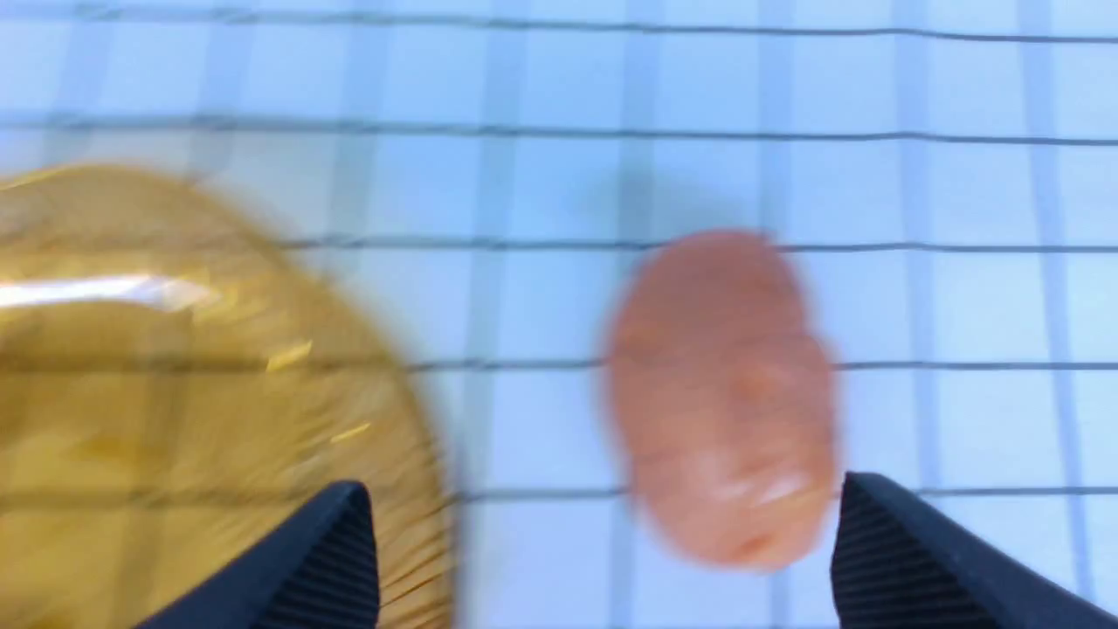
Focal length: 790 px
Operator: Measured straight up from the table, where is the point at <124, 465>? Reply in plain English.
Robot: Its height is 0 mm.
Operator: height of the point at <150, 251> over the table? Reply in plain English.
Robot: Its height is 36 mm.
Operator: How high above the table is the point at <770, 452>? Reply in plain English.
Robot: It's 58 mm up.
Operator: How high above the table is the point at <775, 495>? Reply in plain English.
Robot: It's 54 mm up.
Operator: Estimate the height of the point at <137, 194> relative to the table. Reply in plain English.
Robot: It's 42 mm up.
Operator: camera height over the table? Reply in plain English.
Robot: The camera is at 249 mm.
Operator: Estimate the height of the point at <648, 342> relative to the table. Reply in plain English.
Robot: Its height is 44 mm.
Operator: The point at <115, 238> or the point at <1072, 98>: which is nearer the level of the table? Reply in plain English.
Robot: The point at <1072, 98> is lower.
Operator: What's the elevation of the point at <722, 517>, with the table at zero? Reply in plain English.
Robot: Its height is 49 mm.
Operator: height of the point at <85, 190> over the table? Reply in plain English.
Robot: It's 41 mm up.
